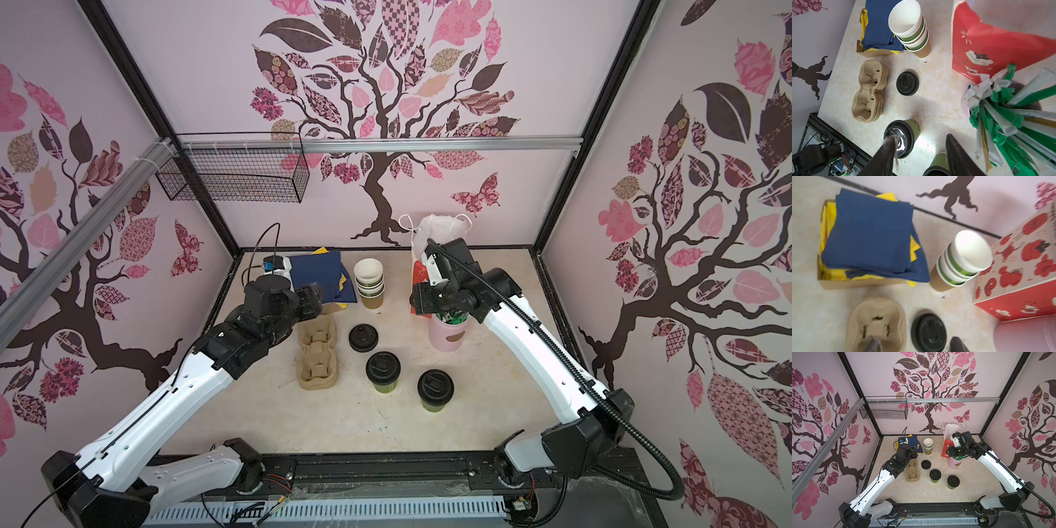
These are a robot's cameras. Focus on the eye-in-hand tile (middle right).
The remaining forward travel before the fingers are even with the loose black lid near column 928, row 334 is 16.7cm.
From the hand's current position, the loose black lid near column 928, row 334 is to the right.
